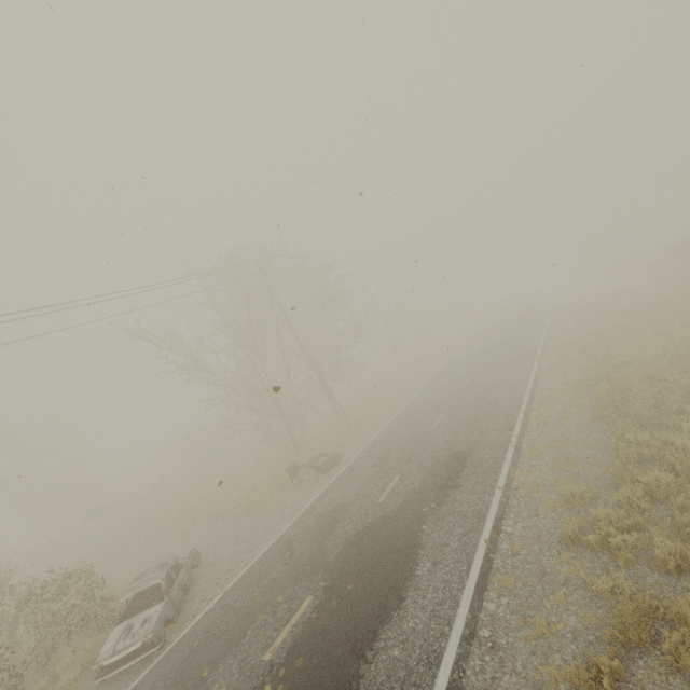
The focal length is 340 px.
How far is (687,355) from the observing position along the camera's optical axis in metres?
11.9

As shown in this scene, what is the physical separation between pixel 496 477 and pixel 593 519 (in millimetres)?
2826

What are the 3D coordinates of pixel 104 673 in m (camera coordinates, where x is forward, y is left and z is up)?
(8.63, 6.03, -8.21)

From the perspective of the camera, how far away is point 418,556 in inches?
313

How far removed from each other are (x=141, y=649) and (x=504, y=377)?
55.9 feet

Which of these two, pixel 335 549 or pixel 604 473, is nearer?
pixel 604 473

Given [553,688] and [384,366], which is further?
[384,366]

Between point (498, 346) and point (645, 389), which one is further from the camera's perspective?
point (498, 346)

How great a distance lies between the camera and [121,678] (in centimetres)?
868

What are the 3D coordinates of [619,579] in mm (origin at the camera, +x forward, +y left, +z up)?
(5266, -4188, -3579)

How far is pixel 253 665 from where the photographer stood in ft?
22.7

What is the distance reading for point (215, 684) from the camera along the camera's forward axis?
691cm

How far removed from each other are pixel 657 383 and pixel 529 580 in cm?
798

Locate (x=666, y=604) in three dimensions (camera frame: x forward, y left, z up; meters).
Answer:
(4.78, -4.46, -3.59)

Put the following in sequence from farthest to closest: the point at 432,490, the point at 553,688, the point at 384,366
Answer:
1. the point at 384,366
2. the point at 432,490
3. the point at 553,688

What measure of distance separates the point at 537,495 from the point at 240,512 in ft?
43.7

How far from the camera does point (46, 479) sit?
29812 mm

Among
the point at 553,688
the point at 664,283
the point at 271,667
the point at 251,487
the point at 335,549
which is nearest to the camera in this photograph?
the point at 553,688

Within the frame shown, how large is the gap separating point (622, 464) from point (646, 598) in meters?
3.27

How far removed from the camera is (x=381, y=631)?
6484 mm
